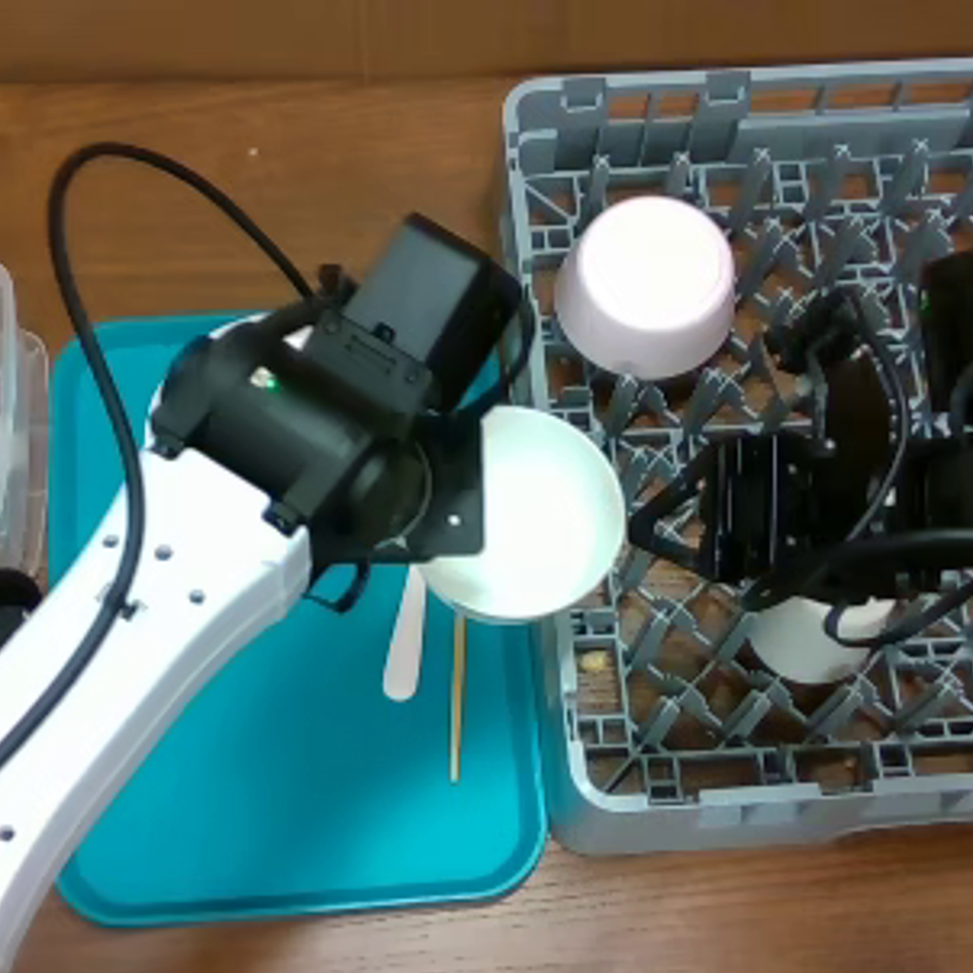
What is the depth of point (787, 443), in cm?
64.6
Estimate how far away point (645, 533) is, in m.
0.712
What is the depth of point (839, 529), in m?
0.637
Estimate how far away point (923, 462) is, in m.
0.616
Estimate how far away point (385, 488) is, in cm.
50.5
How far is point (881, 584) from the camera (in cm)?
68.5
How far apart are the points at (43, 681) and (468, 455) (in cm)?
27.5
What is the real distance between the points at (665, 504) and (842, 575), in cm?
9.0
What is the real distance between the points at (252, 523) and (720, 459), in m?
0.272
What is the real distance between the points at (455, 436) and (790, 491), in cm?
15.0
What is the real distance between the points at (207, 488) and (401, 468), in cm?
7.2
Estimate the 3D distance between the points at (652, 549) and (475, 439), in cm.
10.9
